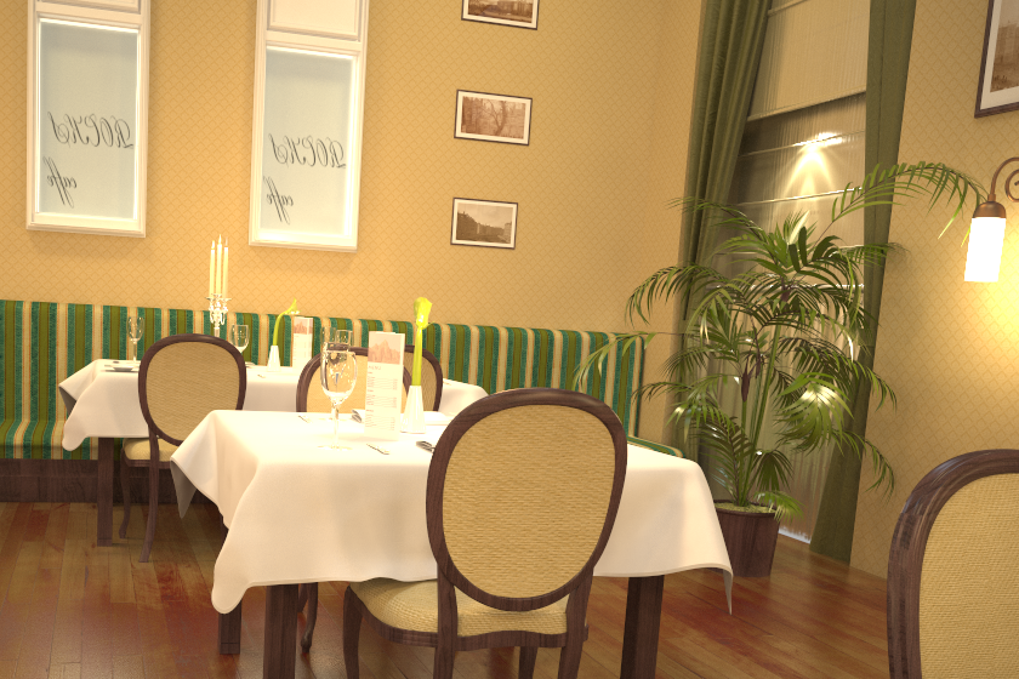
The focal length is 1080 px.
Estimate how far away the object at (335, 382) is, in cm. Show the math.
Edge pixels: (328, 341), (337, 421)
Real size ≈ 24.0 cm
Apparent size = sqrt((337 - 328)^2 + (421 - 341)^2) = 81 px
Distance from the camera = focal length * real size / apparent size = 1080 * 24.0 / 81 = 320.0 cm
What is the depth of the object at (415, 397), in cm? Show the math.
Edge pixels: (420, 296), (412, 433)
Real size ≈ 38.4 cm
Apparent size = sqrt((420 - 412)^2 + (433 - 296)^2) = 137 px
Distance from the camera = focal length * real size / apparent size = 1080 * 38.4 / 137 = 302.7 cm
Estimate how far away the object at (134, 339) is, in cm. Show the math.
Edge pixels: (135, 316), (135, 361)
Real size ≈ 22.6 cm
Apparent size = 361 - 316 = 45 px
Distance from the camera = focal length * real size / apparent size = 1080 * 22.6 / 45 = 542.4 cm
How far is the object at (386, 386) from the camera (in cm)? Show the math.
Edge pixels: (387, 332), (382, 439)
Real size ≈ 28.1 cm
Apparent size = sqrt((387 - 382)^2 + (439 - 332)^2) = 107 px
Distance from the camera = focal length * real size / apparent size = 1080 * 28.1 / 107 = 283.6 cm
